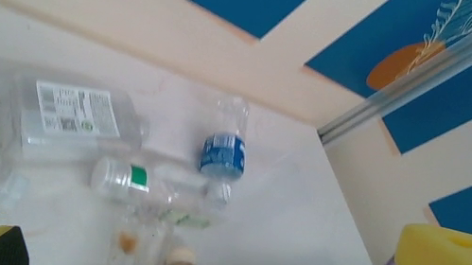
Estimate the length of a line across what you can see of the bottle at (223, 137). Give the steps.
Physical size ≈ 5.1 cm
Edges: (208, 136), (244, 139)
Apparent size = √((244 − 208)² + (139 − 136)²) = 36 px
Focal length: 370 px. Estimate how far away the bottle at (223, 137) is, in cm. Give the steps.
Depth = focal length × physical size ÷ apparent size = 370 × 5.1 ÷ 36 = 52.4 cm
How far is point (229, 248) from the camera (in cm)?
49.0
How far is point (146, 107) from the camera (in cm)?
53.6
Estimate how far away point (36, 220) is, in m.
0.347
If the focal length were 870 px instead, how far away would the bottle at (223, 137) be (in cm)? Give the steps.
Depth = focal length × physical size ÷ apparent size = 870 × 5.1 ÷ 36 = 123.2 cm
